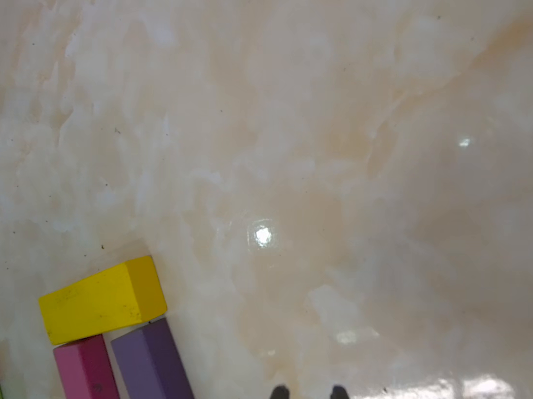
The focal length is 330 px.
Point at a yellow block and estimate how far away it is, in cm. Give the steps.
Position in the image: (113, 300)
Edge pixels: (94, 275), (110, 330)
Apparent size = sqrt((110 - 94)^2 + (330 - 275)^2) = 57 px
True size: about 2.9 cm
Distance = focal length * true size / apparent size = 330 * 2.9 / 57 = 16.8 cm
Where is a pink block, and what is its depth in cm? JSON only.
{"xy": [83, 364], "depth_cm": 19.0}
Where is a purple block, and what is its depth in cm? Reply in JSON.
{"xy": [148, 360], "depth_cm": 16.3}
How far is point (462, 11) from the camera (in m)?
0.105
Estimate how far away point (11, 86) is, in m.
0.218
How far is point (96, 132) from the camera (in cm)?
18.7
